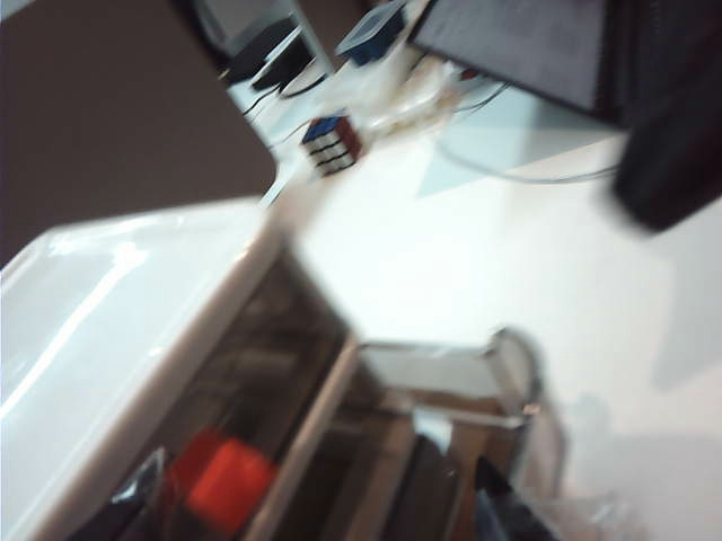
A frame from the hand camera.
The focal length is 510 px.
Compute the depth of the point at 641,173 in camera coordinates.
8.2 cm

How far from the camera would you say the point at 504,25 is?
52.7 cm

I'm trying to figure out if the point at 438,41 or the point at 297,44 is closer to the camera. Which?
The point at 438,41

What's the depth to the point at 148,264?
16.0 cm

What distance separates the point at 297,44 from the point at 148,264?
113.1 cm

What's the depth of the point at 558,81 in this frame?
49.3 cm

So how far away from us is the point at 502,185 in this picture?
51.6 cm

